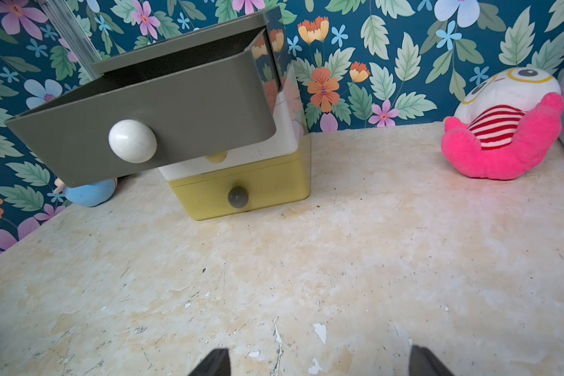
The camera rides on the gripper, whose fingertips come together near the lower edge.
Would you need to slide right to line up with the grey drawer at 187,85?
Nope

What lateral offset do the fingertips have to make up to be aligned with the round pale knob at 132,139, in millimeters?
For the round pale knob at 132,139: 131mm left.

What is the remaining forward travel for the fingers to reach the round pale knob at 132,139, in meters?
0.121m more.

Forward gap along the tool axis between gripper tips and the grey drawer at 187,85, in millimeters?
Approx. 133mm.

